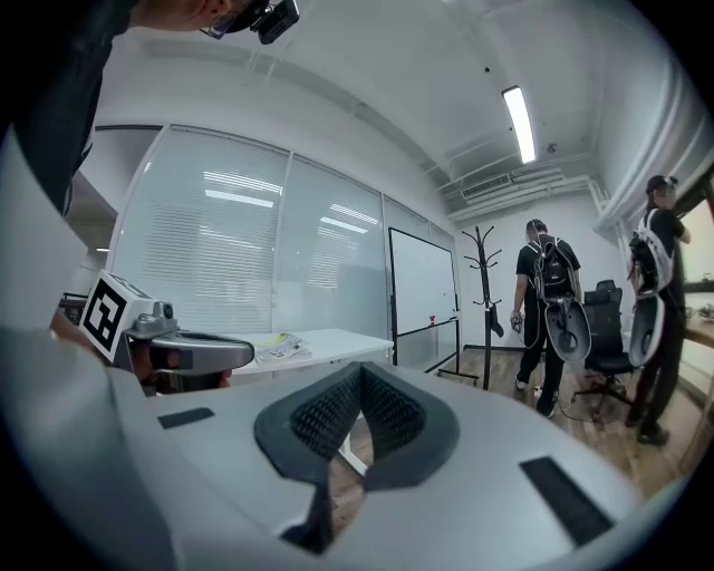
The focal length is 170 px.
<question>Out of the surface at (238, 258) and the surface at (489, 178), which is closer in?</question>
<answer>The surface at (238, 258).</answer>
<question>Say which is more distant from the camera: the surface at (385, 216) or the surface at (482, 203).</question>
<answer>The surface at (482, 203).</answer>
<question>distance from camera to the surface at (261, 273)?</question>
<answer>3.3 feet.</answer>
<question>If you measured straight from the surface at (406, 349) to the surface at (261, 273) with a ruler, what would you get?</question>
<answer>5.4 feet.</answer>
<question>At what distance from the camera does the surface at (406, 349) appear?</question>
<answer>6.0 feet.</answer>
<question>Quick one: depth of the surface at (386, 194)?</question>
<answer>6.3 feet.</answer>
